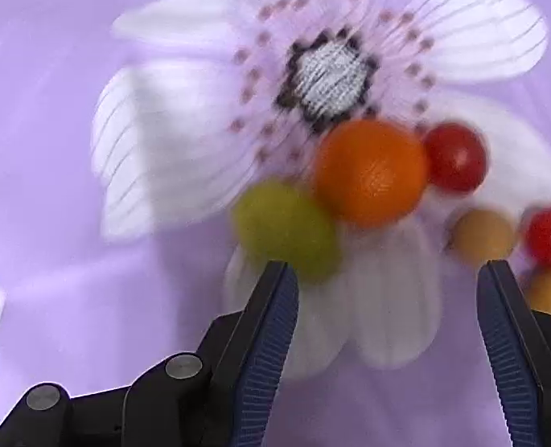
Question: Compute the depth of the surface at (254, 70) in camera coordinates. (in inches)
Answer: 8.5

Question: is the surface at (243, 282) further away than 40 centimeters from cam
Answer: no

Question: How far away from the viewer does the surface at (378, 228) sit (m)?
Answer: 0.205

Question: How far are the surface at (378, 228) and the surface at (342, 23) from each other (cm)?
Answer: 9.8

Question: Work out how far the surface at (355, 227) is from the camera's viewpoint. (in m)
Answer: 0.191

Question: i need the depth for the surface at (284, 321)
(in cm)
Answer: 11.2

